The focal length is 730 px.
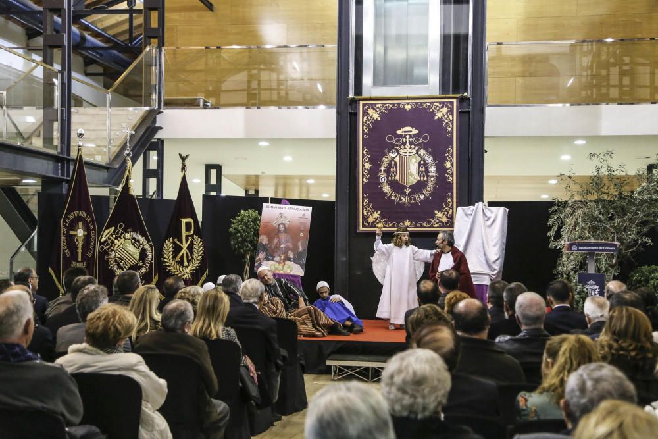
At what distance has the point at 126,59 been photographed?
17.9 m

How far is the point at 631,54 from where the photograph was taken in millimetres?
10344

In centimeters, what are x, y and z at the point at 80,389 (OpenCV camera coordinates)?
(-104, 71, 305)

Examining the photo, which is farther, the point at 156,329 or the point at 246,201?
the point at 246,201

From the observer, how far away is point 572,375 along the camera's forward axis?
2.11 meters

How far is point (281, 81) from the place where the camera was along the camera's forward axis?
439 inches

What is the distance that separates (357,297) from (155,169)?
403 cm

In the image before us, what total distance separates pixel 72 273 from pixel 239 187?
8964mm

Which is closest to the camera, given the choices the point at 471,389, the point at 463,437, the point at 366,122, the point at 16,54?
the point at 463,437

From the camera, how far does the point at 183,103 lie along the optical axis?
1148 centimetres

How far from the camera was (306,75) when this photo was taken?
11.0m

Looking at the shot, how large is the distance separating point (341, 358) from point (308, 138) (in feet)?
14.7

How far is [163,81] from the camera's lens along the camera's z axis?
11.6 metres

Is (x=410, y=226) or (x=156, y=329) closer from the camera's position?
(x=156, y=329)

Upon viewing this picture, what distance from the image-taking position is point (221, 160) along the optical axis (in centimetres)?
1312

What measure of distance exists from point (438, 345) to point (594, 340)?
1.23m

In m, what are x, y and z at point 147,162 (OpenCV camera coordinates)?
(-2.90, -0.91, 11.59)

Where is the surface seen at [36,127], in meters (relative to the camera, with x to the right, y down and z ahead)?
(-3.56, -1.12, 8.87)

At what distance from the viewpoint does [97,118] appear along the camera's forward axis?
33.6 feet

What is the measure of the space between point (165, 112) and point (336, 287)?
4.00m

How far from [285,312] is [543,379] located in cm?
524

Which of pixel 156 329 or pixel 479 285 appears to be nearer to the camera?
pixel 156 329

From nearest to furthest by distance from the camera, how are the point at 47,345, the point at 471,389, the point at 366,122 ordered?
the point at 471,389 → the point at 47,345 → the point at 366,122
